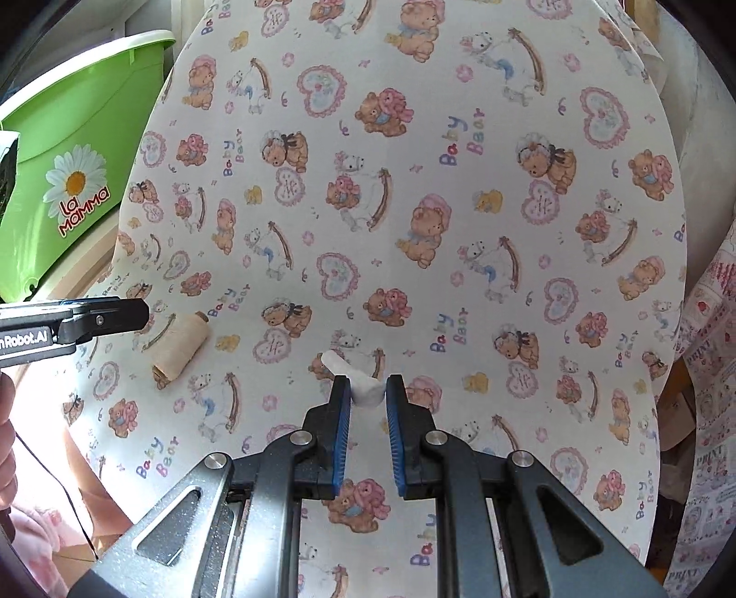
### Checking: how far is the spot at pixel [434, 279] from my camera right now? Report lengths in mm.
Looks like 189 mm.

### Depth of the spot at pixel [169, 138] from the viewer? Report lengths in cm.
The depth is 16.4 cm.

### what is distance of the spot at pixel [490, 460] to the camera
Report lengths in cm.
I'd estimate 7.1 cm.

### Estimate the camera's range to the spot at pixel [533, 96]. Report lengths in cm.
Roughly 10.0 cm from the viewpoint.

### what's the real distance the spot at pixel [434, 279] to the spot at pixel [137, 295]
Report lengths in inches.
Just about 10.7 in.

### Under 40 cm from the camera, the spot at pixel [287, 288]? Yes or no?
yes

